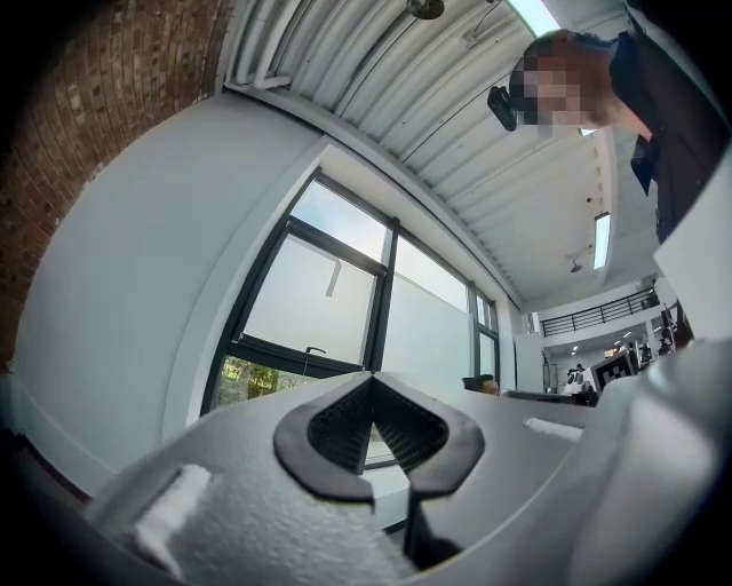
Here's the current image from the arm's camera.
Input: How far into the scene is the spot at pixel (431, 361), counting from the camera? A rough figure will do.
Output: approx. 155 centimeters
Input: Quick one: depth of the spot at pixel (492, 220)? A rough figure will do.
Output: approx. 180 centimeters
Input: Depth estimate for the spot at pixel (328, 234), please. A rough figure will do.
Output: approx. 131 centimeters
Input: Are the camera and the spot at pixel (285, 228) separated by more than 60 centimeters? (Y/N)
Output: Y
